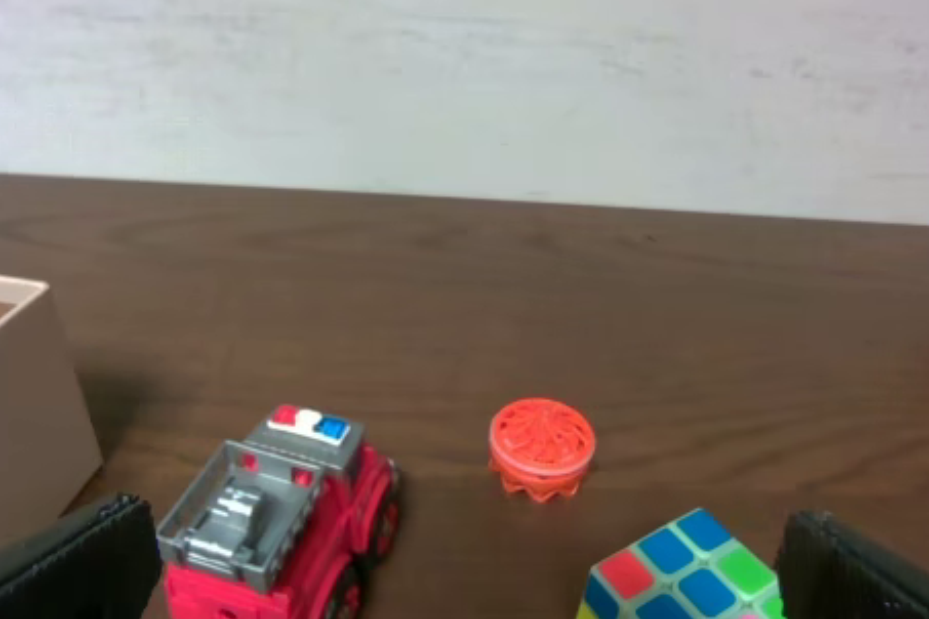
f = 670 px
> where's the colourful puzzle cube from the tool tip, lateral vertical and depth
right 0.070 metres, then down 0.106 metres, then forward 0.083 metres
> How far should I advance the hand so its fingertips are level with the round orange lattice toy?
0.197 metres
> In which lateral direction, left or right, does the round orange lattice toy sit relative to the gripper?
right
